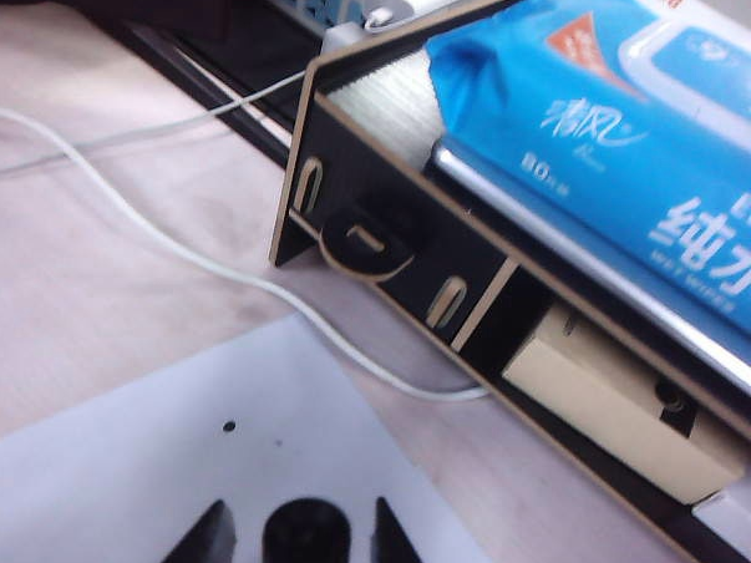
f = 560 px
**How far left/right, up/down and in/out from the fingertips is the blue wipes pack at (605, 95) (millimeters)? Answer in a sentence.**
Seen from the gripper's frame, the fingertips reach the blue wipes pack at (605, 95) by moving 81 mm right, 41 mm up and 117 mm forward.

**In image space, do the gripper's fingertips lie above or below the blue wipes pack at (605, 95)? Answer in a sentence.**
In the shot, the gripper's fingertips are below the blue wipes pack at (605, 95).

